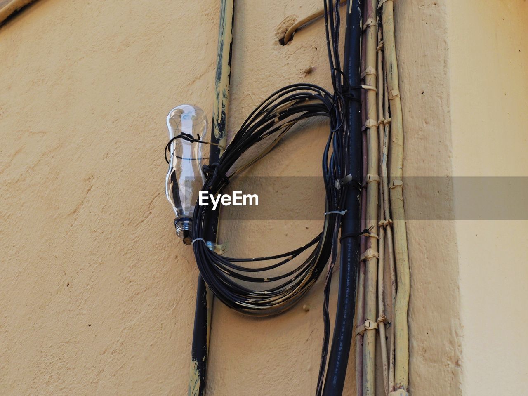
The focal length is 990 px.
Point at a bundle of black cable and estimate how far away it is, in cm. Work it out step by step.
Pixel: (321, 245)
Opposite edges: (246, 312), (305, 84)
Span in the image = √((305 − 246)² + (312 − 84)²) = 236 px
Physical span ≈ 35.0 cm
Depth = focal length × physical span ÷ span in the image = 990 × 35.0 ÷ 236 = 146.8 cm
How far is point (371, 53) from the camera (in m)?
1.464
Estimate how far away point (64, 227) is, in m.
1.822
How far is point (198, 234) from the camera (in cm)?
149.9
